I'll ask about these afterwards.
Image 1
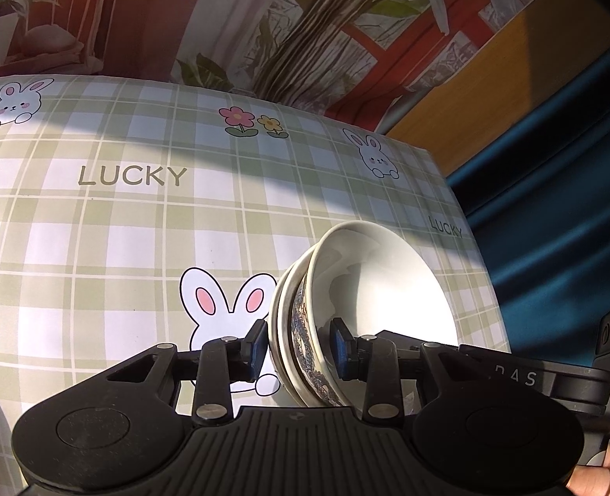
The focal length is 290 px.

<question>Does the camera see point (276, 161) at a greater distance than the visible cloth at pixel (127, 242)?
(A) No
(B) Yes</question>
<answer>B</answer>
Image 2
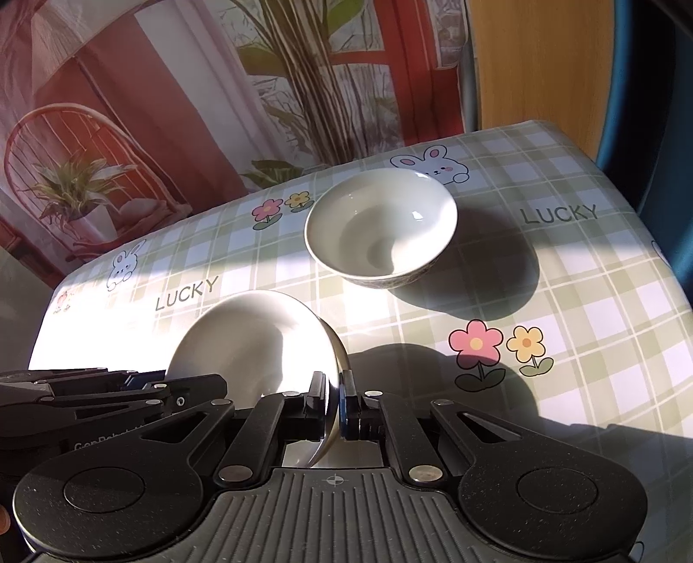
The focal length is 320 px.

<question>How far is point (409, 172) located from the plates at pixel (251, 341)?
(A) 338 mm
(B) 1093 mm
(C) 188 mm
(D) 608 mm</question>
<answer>C</answer>
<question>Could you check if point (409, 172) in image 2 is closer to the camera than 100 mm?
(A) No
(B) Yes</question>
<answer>A</answer>
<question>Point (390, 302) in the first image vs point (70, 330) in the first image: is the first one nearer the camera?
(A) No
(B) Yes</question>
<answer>A</answer>
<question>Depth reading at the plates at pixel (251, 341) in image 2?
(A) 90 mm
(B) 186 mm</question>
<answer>B</answer>
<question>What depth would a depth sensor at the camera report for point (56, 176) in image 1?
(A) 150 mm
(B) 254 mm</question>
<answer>A</answer>
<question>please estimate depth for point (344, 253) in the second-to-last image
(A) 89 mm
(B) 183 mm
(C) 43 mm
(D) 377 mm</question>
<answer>B</answer>
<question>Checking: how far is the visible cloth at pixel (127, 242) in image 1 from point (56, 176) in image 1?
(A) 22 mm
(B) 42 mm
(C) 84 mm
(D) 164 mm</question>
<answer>C</answer>
